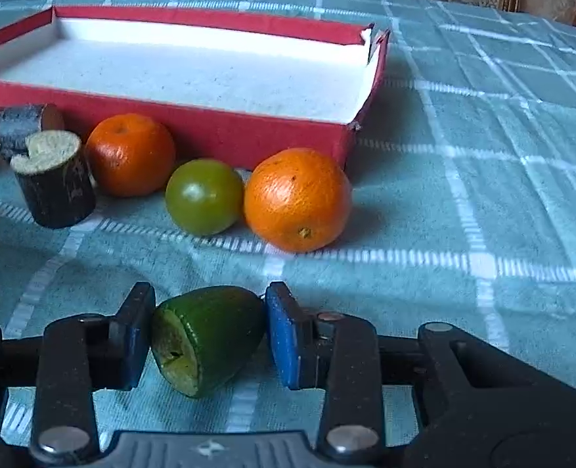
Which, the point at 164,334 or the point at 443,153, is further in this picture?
the point at 443,153

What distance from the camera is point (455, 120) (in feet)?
1.07

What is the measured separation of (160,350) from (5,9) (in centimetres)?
65.1

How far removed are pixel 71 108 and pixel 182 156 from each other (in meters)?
0.07

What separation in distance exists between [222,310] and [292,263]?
0.08 meters

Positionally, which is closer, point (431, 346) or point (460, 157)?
point (431, 346)

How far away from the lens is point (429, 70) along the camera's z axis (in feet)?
1.32

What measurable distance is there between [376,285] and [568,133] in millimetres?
242

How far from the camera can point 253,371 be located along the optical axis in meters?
0.16

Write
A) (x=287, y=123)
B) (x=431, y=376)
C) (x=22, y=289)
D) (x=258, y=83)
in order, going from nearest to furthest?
(x=431, y=376) → (x=22, y=289) → (x=287, y=123) → (x=258, y=83)

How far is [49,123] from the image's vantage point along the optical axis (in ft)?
0.78

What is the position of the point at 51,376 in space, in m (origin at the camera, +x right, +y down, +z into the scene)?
(-0.036, 0.024, 0.069)

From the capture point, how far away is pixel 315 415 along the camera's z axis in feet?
0.50

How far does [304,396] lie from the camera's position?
0.16 m

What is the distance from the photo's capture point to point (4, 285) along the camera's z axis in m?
0.18

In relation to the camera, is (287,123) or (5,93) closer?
(287,123)

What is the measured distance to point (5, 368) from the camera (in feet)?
0.26

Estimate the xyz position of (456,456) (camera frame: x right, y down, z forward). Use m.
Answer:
(0.022, 0.029, 0.057)

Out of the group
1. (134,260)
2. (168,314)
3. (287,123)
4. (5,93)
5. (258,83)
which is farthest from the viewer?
(258,83)

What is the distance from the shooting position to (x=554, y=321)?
0.611 ft

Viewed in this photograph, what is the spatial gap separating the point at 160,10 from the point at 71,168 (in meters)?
0.27

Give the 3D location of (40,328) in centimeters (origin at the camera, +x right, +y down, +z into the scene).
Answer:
(-8.9, 3.7, 16.2)

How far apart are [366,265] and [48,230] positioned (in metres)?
0.14
